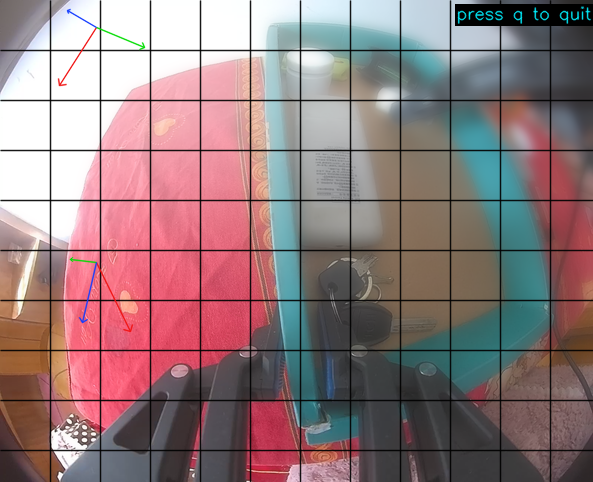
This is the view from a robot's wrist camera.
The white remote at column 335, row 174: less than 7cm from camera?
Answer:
Nope.
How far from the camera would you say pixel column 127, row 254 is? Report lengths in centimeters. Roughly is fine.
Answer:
Roughly 15cm.
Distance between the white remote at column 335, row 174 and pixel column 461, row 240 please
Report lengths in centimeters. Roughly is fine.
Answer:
Roughly 12cm.
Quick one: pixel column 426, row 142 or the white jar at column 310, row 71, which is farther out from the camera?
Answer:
Pixel column 426, row 142.
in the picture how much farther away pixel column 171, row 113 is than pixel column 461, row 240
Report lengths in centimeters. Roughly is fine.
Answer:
Roughly 3cm.
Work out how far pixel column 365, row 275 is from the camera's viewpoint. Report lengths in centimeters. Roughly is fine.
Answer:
Roughly 14cm.
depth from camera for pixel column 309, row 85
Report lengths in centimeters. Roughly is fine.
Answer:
Roughly 16cm.
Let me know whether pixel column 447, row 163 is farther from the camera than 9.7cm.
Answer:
Yep.
